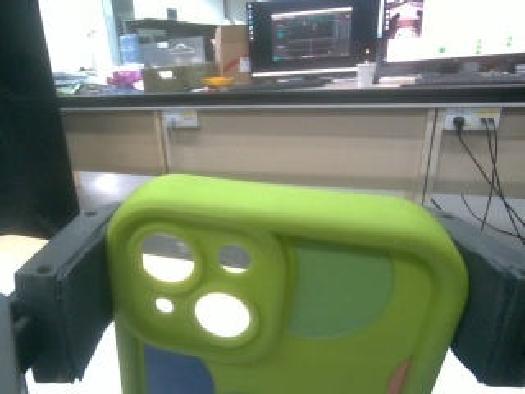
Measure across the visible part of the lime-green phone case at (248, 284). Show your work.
Physical size ≈ 7.6 cm
Edge pixels: (112, 284), (466, 284)
Size in pixels = 466 - 112 = 354 px
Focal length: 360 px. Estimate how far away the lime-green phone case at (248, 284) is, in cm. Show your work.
Distance from the camera = focal length × physical size / size in pixels = 360 × 7.6 / 354 = 7.7 cm
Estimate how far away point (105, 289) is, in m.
0.082
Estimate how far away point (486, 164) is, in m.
1.350
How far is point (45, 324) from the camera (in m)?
0.067
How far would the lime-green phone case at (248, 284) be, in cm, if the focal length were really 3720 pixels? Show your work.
Distance from the camera = focal length × physical size / size in pixels = 3720 × 7.6 / 354 = 79.9 cm
